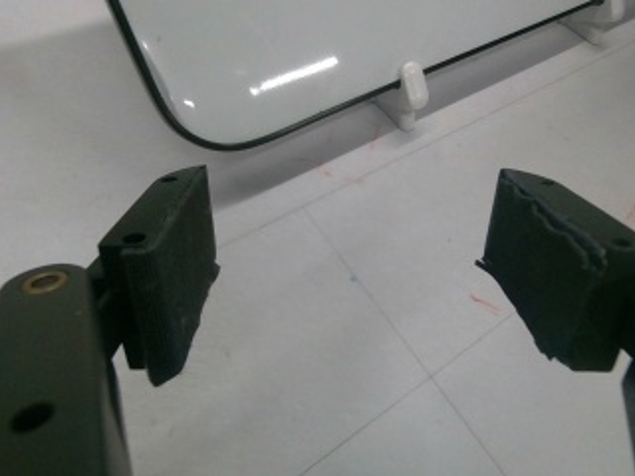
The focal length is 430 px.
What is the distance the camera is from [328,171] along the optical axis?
0.214 meters

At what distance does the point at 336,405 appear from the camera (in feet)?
0.522

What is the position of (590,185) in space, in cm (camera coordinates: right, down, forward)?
(14.4, -2.8, 22.4)

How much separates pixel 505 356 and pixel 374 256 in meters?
0.067

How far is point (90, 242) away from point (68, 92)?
9.7 cm

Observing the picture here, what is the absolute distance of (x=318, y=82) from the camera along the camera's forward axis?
19.2 cm

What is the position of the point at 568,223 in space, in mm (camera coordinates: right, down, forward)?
(49, -3, 82)

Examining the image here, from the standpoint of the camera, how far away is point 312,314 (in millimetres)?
176

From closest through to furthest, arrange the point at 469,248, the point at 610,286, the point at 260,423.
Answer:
1. the point at 610,286
2. the point at 260,423
3. the point at 469,248

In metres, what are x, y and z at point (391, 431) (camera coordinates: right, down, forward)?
(0.027, 0.071, 0.156)

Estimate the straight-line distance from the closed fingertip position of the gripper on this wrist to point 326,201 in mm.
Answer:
98

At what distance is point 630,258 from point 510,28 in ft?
0.690

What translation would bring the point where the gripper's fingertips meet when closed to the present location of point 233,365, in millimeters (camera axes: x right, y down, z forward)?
(-39, 53, 56)

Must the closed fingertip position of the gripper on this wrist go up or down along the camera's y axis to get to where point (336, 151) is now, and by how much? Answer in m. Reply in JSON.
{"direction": "up", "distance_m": 0.040}

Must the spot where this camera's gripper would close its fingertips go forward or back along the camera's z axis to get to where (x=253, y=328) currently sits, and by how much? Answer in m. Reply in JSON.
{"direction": "forward", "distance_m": 0.064}

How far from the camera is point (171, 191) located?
0.315 ft

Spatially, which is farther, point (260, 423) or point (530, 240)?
point (260, 423)

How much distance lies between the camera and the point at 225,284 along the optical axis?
180 mm

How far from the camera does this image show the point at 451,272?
0.627ft

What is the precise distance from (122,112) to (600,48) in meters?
0.305

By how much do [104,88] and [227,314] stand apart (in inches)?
5.81

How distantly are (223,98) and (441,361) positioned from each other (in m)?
0.138

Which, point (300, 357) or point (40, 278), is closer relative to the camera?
point (40, 278)

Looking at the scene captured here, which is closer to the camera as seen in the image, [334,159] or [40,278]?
[40,278]

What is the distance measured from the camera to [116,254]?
0.077m

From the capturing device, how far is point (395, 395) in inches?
6.40

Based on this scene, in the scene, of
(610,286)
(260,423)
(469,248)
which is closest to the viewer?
(610,286)
